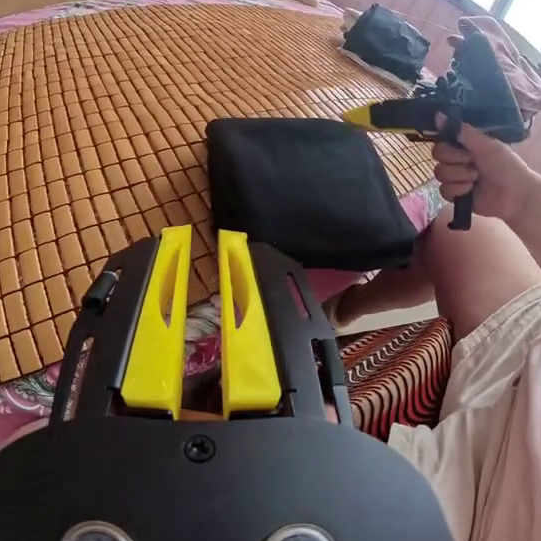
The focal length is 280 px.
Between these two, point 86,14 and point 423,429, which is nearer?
point 423,429

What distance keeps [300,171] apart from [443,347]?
1.084 feet

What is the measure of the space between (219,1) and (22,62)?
758mm

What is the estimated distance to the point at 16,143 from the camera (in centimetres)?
26.3

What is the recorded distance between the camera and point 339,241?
33.2 centimetres

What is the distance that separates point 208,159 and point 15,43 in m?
0.654

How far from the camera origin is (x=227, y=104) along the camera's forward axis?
0.440m

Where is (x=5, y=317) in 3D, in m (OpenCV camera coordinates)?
(-0.265, 0.061, 0.202)

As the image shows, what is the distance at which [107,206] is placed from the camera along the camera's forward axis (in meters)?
0.287

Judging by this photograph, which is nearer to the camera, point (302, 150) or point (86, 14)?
point (302, 150)

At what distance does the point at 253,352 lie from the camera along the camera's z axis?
0.250 feet

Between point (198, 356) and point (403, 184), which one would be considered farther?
point (403, 184)

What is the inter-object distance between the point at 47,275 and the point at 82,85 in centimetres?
36.9

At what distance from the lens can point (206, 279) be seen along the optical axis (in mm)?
297

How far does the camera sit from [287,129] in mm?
381

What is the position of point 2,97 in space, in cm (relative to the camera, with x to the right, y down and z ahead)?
(-46.3, -29.6, 27.5)

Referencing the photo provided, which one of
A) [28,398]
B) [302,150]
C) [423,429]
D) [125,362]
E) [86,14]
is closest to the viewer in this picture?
[125,362]

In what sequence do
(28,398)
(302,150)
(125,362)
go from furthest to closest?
(302,150), (28,398), (125,362)

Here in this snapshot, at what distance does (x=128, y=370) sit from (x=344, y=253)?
0.982 feet

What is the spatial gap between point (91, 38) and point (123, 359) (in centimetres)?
75.7

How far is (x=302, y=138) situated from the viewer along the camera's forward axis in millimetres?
384

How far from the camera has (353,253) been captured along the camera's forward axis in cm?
33.7

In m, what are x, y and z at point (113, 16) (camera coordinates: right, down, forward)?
(-0.409, -0.710, 0.486)
